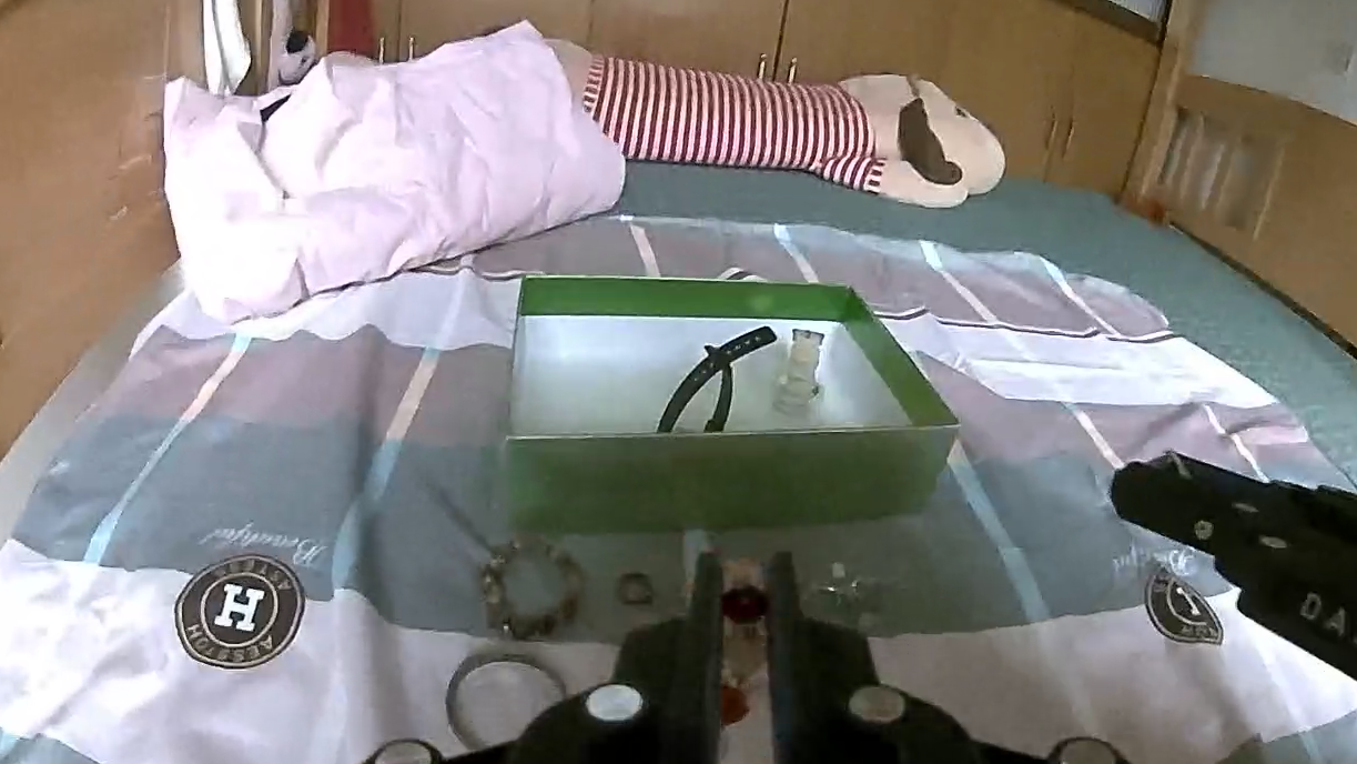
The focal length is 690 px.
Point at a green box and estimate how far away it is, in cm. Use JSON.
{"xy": [718, 478], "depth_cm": 39.1}
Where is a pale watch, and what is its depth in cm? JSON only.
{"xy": [801, 372], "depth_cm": 50.5}
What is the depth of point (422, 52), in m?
1.102
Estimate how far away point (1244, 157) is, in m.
1.251
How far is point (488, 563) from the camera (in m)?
0.358
